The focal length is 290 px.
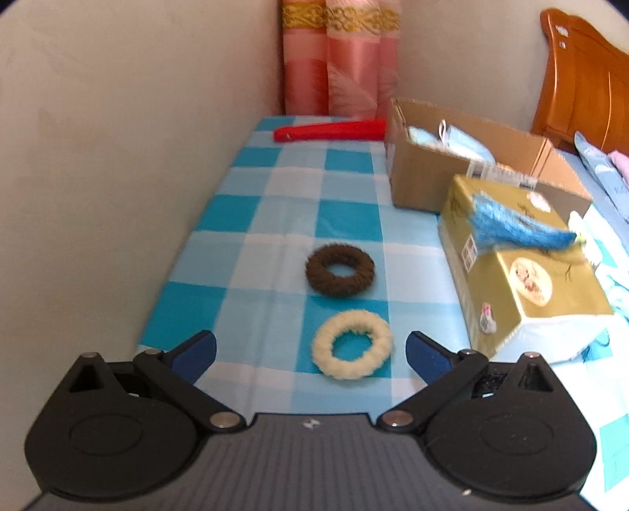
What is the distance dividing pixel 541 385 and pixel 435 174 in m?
0.197

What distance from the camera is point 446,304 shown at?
19.0 centimetres

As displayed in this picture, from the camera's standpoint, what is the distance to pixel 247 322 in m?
0.183

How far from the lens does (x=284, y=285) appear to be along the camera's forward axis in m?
0.203

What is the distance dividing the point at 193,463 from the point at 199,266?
187mm

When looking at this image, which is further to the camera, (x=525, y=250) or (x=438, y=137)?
(x=438, y=137)

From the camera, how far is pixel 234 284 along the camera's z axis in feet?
0.669

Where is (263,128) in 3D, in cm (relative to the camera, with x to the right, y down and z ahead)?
(-7.0, -20.3, 40.2)

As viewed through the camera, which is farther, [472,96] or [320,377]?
[472,96]

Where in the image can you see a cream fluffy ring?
(353,345)

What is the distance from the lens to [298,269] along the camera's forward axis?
213 mm

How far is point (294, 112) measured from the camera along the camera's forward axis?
554 mm

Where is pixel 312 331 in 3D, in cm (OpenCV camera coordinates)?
(0.1, 4.2, 17.8)

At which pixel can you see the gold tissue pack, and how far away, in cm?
[523, 283], 12.3 cm

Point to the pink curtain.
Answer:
(342, 59)

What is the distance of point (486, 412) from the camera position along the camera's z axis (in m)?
0.053

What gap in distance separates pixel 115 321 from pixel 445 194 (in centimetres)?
27.1

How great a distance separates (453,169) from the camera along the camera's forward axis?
0.214 meters

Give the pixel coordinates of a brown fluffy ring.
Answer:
(340, 269)

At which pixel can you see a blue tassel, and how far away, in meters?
[515, 224], 0.145 meters

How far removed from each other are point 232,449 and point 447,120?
1.226 ft

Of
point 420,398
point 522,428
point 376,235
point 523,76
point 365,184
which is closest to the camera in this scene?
point 522,428
